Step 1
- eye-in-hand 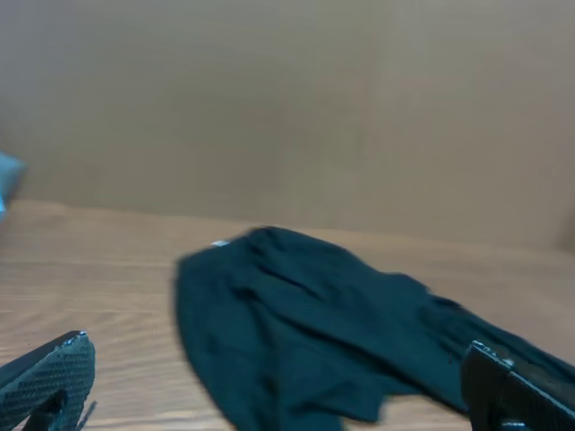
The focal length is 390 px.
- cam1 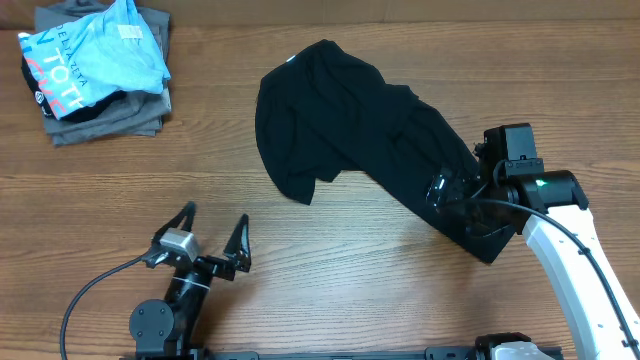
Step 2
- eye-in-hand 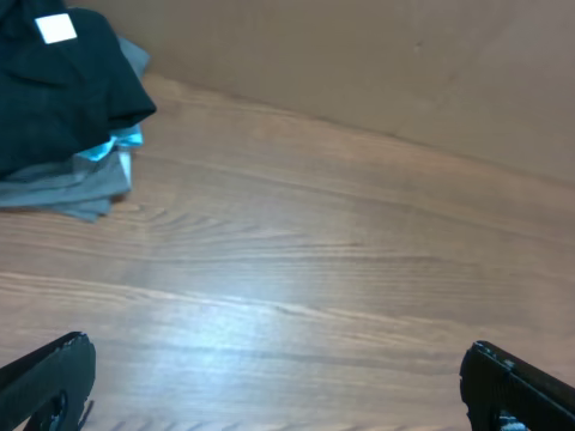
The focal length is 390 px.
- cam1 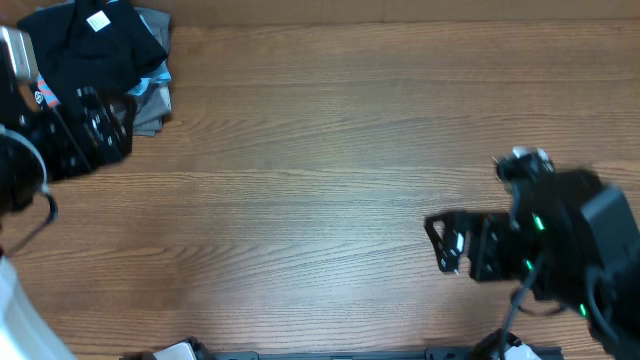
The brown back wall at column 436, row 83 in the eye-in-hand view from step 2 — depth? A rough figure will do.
Around 68 cm.
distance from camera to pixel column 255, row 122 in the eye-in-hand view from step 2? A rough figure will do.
Maybe 71 cm.
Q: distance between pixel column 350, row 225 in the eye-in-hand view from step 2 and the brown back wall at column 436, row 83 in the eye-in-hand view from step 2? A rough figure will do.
That's roughly 29 cm.
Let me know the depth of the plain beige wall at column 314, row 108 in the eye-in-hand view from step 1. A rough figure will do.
Roughly 61 cm.
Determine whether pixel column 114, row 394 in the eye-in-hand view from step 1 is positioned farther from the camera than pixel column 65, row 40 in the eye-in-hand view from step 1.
no
